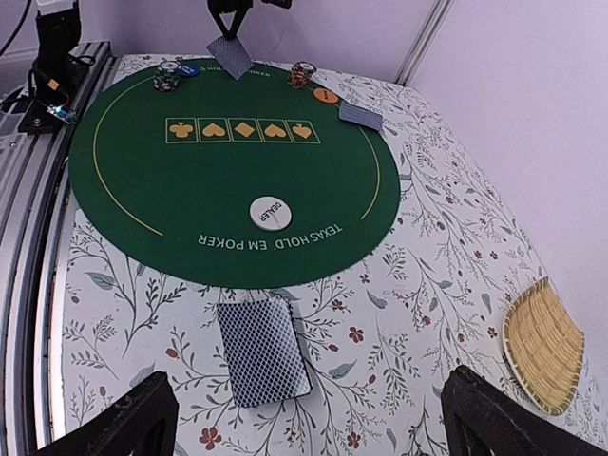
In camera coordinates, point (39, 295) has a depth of 9.3 in.
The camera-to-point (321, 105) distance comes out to 21.6 in.
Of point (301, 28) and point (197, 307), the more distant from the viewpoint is point (301, 28).
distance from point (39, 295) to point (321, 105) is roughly 20.0 in
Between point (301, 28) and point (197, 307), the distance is 24.9 in.
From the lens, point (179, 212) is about 12.9 in away.
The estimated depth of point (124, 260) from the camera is 10.9 in.
